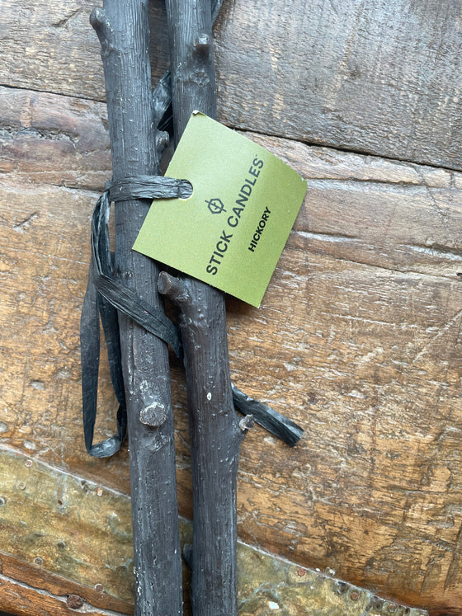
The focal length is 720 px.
> What's the distance to pixel (351, 177) from the camera position?
[A] 13 in
[B] 6 in
[C] 9 in
A
> Need depth of the green paper tag at pixel (224, 210) from the camera.
[A] 7 in
[B] 12 in
[C] 20 in
B
> Let me know the depth of pixel (440, 506).
[A] 13 in
[B] 25 in
A
> Estimate depth: pixel (293, 400).
[A] 13 in
[B] 50 in
[C] 25 in
A
> Judging from the image, how far is pixel (299, 43) from the green paper tag at pixel (224, 210)?
[A] 2 in
[B] 3 in
B
